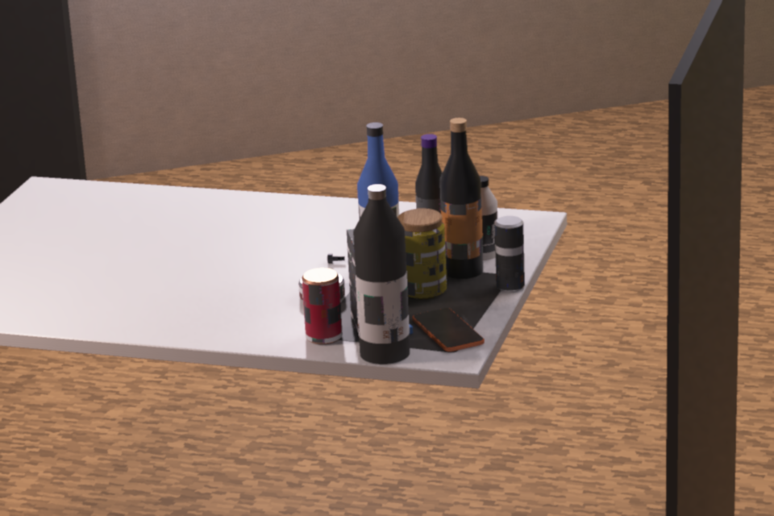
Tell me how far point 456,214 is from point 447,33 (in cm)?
291.8

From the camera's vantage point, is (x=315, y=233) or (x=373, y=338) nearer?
(x=373, y=338)

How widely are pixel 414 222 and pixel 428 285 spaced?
121 millimetres

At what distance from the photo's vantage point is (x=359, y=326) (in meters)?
3.850

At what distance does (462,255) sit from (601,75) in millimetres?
3122

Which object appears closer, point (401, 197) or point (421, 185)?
point (421, 185)

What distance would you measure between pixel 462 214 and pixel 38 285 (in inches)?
32.31

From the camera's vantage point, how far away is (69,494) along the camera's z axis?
5.022 m

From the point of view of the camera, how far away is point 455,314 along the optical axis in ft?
13.123

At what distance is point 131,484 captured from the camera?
198.98 inches

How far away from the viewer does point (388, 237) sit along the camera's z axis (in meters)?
3.754

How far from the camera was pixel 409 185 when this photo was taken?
6665 millimetres

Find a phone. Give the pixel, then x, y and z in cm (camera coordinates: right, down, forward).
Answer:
[448, 330], at (10.9, 12.8, 393.9)

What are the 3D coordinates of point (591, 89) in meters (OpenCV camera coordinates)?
(0.659, -0.544, 7.167)

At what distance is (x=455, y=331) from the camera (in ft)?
12.900

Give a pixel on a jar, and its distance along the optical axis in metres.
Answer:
(424, 253), 4.039 metres

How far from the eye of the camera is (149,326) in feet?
13.217

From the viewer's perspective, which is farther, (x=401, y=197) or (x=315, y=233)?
(x=401, y=197)

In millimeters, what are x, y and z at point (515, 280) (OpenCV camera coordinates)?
(236, 41, 4083)
